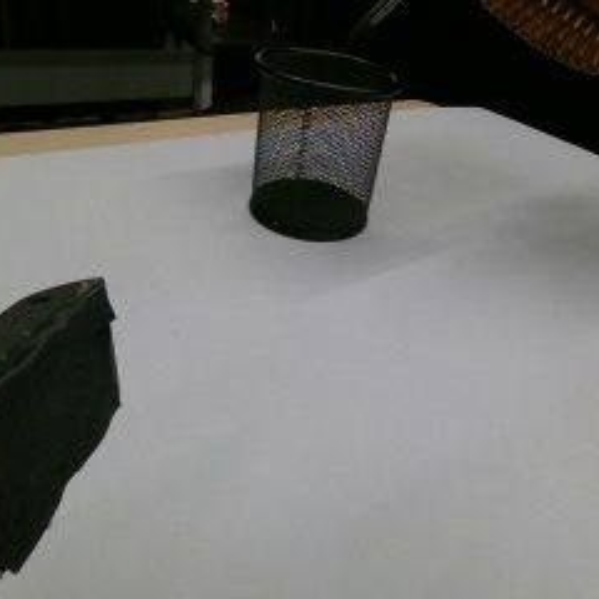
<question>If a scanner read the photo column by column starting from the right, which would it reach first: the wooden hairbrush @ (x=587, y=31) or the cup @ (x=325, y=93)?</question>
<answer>the wooden hairbrush</answer>
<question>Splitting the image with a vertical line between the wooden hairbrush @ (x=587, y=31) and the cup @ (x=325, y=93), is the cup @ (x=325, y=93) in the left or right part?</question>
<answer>left</answer>
